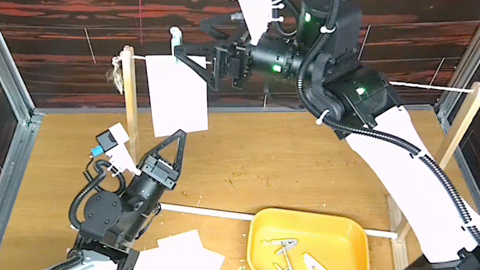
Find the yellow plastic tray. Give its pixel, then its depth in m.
(297, 248), 0.961 m
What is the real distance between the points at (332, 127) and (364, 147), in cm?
4.3
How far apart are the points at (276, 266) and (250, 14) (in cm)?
56.2
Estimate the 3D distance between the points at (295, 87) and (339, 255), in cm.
53.4
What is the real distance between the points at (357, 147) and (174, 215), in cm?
57.9
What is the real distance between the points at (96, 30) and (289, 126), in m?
0.56
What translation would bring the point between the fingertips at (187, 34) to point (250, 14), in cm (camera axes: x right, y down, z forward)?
8.3, -0.6, -7.3
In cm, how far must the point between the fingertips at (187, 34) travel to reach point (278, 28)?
13.3
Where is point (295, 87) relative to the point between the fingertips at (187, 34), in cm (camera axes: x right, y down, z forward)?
13.9, 8.7, -8.1
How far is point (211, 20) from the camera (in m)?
0.64
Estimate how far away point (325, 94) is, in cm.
51.8
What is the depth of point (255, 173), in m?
1.09
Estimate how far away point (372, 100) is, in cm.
51.0
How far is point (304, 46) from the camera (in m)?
0.52
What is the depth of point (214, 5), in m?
0.98
